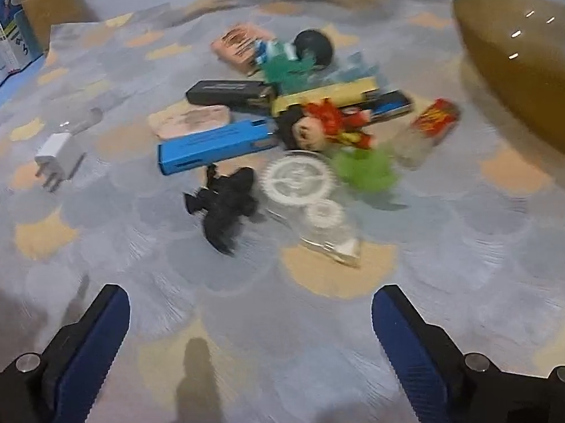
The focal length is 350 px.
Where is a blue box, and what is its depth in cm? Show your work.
Pixel: (215, 147)
Edges: (157, 159), (274, 129)
Size in the image = √((274 − 157)² + (159 − 129)²) = 121 px
Physical size ≈ 8.1 cm
Depth = focal length × physical size ÷ size in the image = 350 × 8.1 ÷ 121 = 23.4 cm
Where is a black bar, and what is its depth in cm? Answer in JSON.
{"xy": [226, 93], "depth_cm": 27.1}
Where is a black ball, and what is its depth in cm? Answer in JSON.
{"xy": [313, 47], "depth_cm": 28.1}
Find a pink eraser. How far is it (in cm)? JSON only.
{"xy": [241, 44], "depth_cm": 31.3}
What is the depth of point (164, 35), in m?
0.428
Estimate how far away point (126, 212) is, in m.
0.219
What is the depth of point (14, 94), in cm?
42.4
